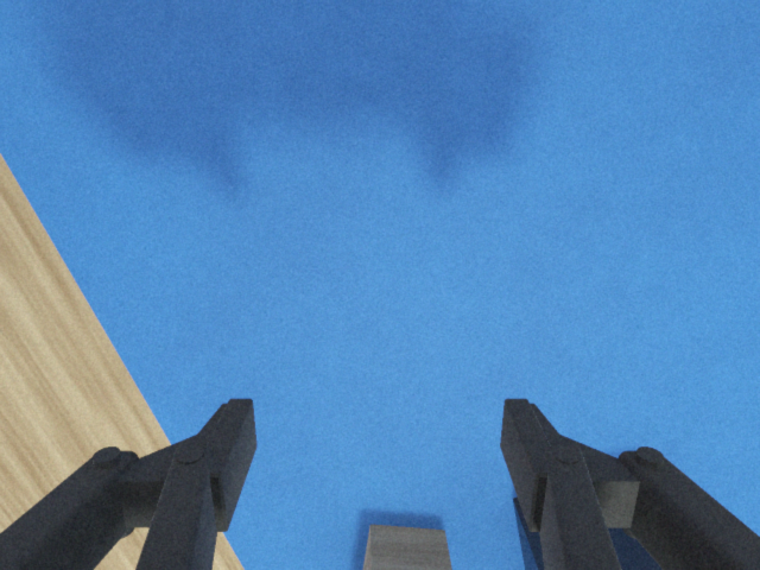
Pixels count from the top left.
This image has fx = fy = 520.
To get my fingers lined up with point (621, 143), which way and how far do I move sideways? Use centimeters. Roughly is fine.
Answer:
right 8 centimeters
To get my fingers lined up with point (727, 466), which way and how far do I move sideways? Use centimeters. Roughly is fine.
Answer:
right 15 centimeters
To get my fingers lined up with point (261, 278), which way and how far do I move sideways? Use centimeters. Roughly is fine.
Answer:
left 4 centimeters
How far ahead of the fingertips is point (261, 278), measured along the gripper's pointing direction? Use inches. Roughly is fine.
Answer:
around 3 inches
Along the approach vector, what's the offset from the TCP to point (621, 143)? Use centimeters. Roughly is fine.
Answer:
around 9 centimeters
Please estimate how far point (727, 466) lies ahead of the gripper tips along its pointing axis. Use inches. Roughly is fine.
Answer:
around 4 inches
